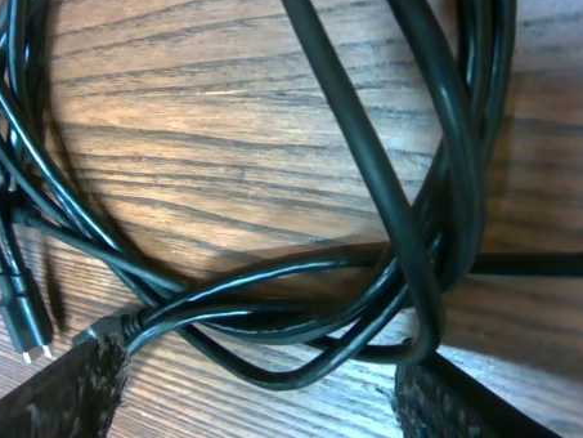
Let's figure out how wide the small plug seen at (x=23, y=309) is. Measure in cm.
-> 1.5 cm.
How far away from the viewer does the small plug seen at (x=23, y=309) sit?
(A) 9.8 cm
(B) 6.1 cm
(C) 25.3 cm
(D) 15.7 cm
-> (D)
